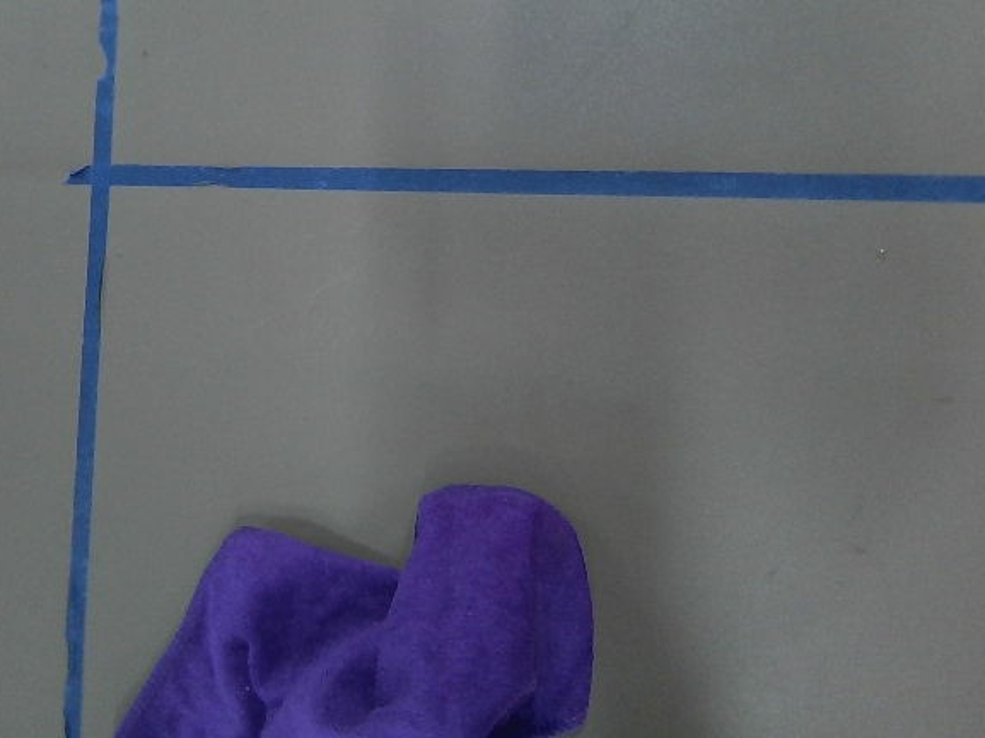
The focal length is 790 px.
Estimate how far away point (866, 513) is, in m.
0.299
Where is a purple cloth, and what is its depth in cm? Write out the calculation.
Location: (299, 643)
Opposite edges: (188, 611), (591, 611)
Size in pixels = 591 − 188 = 403 px
Real size ≈ 17.8 cm
Distance from the camera = focal length × real size / size in pixels = 790 × 17.8 / 403 = 34.9 cm
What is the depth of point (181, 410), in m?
0.363
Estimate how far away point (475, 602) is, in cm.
28.3
